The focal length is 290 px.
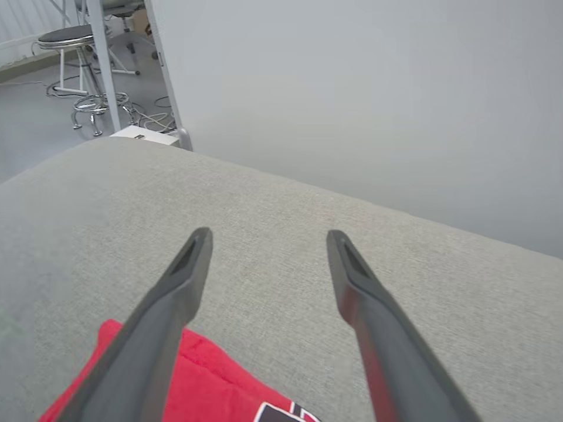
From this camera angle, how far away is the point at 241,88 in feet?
2.190

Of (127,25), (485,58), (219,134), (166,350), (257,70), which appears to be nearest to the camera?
(166,350)

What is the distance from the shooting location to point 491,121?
456mm

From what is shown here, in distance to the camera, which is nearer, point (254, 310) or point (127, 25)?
point (254, 310)

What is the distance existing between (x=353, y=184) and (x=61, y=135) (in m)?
1.775

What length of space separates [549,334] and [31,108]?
9.085 feet

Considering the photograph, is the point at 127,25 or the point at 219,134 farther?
the point at 127,25

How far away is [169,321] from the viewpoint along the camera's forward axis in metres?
0.070

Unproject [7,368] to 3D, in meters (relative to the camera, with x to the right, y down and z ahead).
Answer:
(-0.264, 0.154, 0.247)

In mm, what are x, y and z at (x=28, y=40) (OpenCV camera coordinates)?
(-2366, -1610, 2407)

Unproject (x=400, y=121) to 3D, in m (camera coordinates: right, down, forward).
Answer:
(0.211, -0.159, 0.528)

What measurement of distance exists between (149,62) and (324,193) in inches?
107.09

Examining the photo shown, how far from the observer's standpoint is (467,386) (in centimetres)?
24.3

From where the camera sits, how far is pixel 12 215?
40.2 centimetres

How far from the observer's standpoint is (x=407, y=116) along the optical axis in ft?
1.696

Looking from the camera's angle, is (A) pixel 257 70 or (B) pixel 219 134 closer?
(A) pixel 257 70

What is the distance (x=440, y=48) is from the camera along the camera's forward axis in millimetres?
434

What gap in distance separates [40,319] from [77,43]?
1431 millimetres

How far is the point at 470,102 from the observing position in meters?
0.457

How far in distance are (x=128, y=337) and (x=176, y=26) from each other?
0.792 m

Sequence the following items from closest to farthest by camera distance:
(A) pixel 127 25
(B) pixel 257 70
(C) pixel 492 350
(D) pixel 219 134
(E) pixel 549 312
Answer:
(C) pixel 492 350 < (E) pixel 549 312 < (B) pixel 257 70 < (D) pixel 219 134 < (A) pixel 127 25

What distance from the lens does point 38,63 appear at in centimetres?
257.0

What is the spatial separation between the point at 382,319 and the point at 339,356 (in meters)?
0.212
